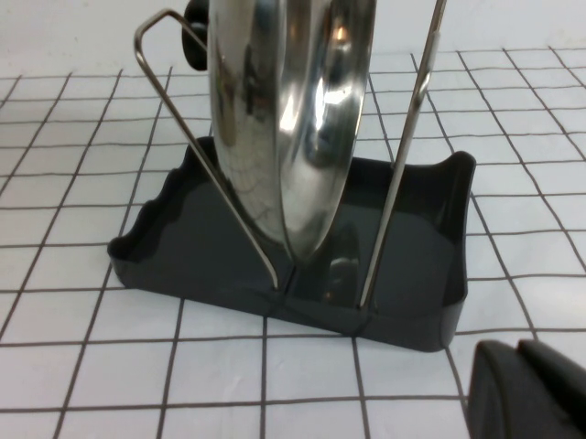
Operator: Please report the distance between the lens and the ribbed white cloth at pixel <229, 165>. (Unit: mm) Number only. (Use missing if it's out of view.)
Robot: missing
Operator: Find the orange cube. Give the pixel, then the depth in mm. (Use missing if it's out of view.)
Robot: missing
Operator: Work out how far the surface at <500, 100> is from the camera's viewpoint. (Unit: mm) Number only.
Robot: 503
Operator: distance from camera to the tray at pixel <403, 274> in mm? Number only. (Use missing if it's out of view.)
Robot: 345
